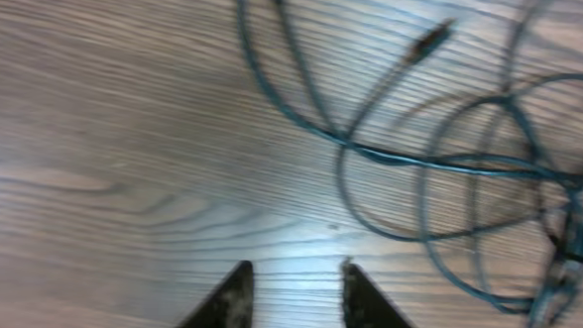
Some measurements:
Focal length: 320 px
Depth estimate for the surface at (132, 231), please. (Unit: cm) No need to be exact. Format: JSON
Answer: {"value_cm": 24}
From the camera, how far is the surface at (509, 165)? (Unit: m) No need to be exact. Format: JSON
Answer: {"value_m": 0.21}
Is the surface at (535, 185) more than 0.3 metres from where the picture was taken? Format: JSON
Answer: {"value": false}
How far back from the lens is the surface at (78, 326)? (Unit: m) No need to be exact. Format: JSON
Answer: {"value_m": 0.28}
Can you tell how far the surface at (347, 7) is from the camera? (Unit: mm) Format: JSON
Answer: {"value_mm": 187}
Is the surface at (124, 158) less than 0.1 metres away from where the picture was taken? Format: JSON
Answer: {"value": false}
